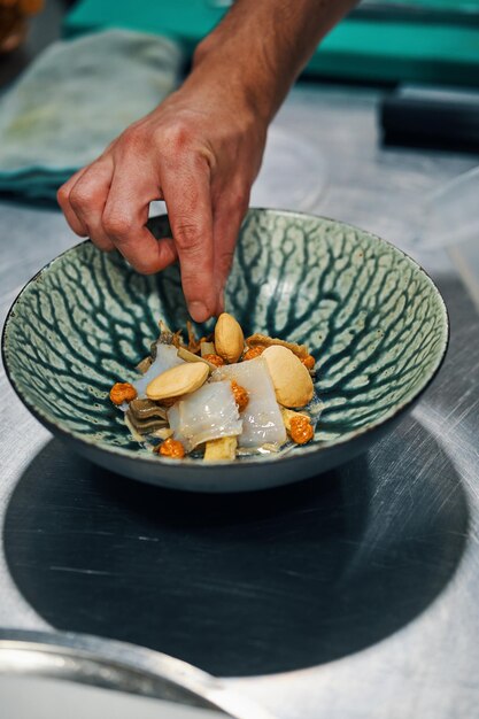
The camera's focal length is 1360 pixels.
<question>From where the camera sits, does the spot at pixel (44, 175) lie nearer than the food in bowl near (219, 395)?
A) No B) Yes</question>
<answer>A</answer>
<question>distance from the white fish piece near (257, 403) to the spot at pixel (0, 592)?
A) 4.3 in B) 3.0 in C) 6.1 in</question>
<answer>C</answer>
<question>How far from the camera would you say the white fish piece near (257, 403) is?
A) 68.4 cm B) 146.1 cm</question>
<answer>A</answer>
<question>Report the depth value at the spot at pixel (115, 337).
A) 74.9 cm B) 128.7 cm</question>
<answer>A</answer>
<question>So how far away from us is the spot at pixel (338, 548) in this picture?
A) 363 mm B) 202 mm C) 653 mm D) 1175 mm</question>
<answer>C</answer>
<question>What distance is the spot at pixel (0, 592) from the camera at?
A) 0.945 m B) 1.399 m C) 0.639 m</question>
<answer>C</answer>
